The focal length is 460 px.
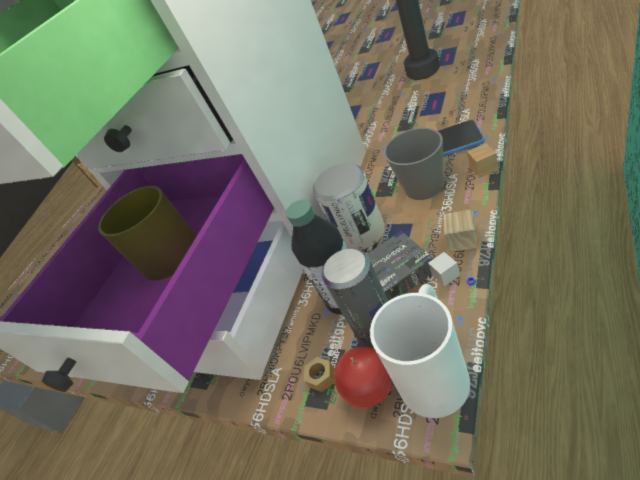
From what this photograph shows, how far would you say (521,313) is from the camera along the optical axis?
152.7 cm

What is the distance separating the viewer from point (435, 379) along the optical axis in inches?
16.30

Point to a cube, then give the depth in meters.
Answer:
(483,160), 0.662 meters

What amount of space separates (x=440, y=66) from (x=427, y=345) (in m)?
0.66

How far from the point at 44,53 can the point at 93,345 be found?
238 mm

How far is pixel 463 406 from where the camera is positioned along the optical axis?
465 millimetres

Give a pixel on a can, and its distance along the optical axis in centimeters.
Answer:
[350, 205], 60.7 centimeters

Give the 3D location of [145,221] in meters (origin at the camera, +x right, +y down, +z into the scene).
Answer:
(-0.197, -0.021, 0.529)

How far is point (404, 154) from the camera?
0.71 meters

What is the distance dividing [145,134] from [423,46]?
0.61 meters

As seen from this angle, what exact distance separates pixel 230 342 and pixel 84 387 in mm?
320

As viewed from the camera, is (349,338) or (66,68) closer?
(66,68)

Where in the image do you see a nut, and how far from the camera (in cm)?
[315,368], 55.1 cm

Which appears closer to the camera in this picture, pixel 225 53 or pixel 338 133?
pixel 225 53

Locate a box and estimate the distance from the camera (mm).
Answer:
[400,265], 585 mm

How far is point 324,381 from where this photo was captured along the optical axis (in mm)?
528

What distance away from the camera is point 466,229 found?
57.3 centimetres

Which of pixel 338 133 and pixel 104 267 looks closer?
pixel 104 267

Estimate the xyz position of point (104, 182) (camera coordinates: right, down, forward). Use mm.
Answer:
(-299, -80, 652)

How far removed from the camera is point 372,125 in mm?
888

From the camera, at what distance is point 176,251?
0.57 m
